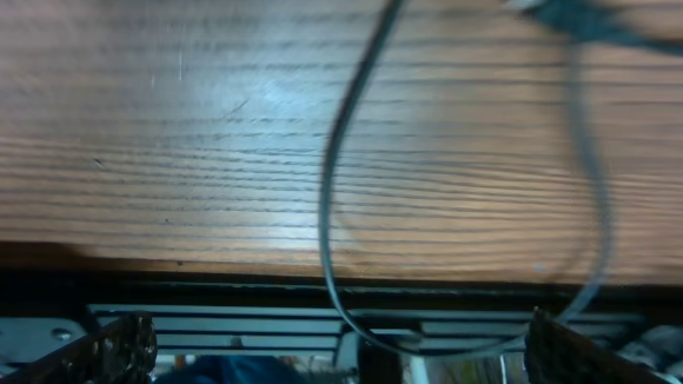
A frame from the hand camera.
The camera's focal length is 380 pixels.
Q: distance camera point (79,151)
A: Looks like 0.15 metres.
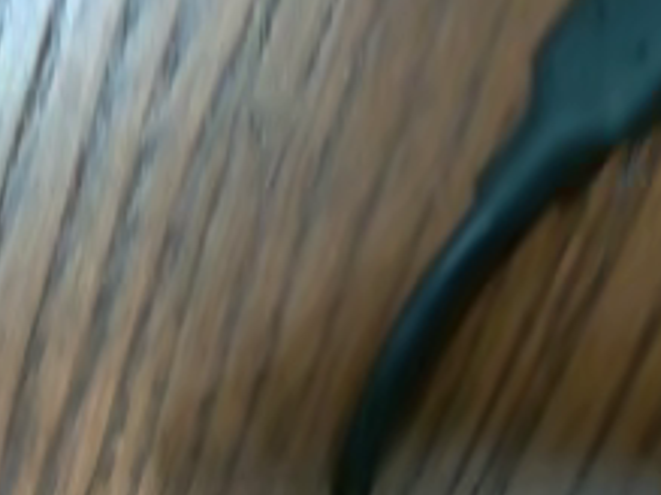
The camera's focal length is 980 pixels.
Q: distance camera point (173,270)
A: Looks like 0.10 metres.
